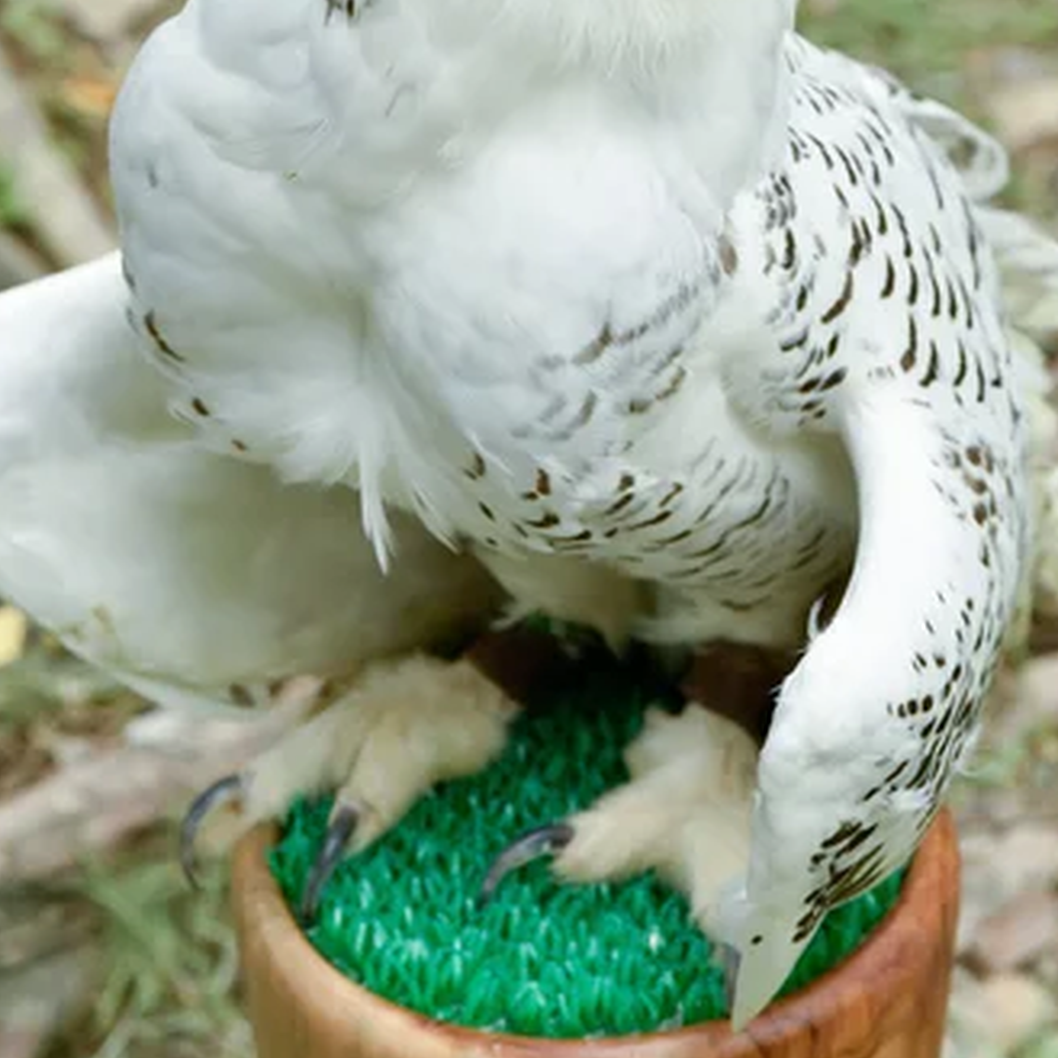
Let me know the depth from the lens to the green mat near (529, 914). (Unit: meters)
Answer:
I'd say 1.30 meters.
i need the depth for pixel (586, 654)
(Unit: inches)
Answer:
Pixel (586, 654) sits about 56 inches away.
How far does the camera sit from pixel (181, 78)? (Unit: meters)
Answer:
Pixel (181, 78) sits about 1.17 meters away.
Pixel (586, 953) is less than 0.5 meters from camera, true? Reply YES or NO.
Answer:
NO
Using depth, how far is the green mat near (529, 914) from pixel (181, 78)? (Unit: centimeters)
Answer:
Best guess: 30 centimeters.
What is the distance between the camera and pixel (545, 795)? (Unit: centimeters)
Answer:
Estimated at 135 centimeters.
